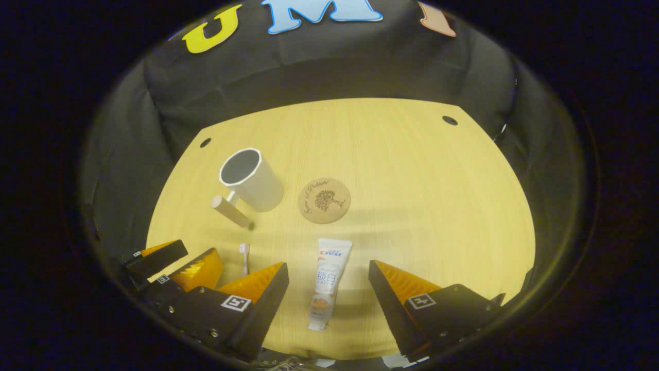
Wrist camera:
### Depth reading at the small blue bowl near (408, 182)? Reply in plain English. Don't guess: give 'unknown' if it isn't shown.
unknown

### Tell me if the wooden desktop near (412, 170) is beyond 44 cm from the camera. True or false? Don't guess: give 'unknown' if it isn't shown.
false

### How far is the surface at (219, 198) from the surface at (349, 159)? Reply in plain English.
The distance from the surface at (219, 198) to the surface at (349, 159) is 27.4 cm.

